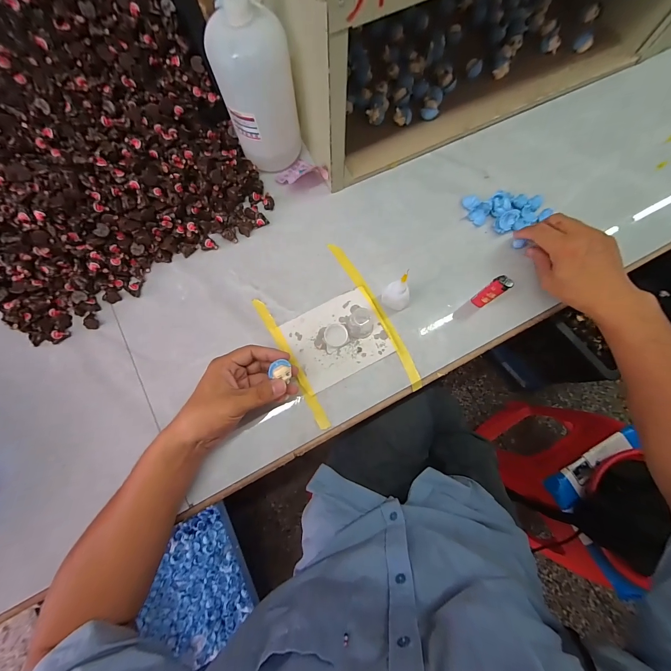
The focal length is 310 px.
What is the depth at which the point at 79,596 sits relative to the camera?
0.305m

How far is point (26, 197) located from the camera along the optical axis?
0.394 metres

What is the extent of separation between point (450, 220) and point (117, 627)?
63.4cm

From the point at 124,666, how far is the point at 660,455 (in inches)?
22.31

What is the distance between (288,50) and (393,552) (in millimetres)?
634

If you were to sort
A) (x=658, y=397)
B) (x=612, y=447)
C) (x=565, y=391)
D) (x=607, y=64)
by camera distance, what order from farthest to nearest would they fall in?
(x=565, y=391) > (x=612, y=447) > (x=607, y=64) > (x=658, y=397)

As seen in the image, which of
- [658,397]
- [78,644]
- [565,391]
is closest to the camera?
[78,644]

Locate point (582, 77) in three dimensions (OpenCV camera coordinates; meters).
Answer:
(0.397, -0.414, 0.492)

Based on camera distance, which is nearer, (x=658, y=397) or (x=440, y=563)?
(x=658, y=397)

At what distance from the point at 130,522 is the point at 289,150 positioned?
0.516 metres

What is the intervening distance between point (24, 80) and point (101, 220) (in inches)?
7.88

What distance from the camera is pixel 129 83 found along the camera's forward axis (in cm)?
41.1

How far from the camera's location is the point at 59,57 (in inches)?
15.09

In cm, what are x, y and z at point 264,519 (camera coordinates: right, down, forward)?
(-23.6, 60.7, 101.0)

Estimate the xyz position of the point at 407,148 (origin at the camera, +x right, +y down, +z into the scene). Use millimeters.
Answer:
(114, -294, 482)

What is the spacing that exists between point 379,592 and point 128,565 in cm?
27.7

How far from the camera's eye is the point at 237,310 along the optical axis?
1.434ft

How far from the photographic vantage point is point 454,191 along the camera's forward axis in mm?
474

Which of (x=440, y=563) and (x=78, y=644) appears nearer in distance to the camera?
(x=78, y=644)

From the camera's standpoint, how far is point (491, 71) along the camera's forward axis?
1.637 feet

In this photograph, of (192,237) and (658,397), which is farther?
(192,237)

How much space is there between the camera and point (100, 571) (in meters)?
0.312

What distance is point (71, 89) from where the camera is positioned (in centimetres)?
40.0
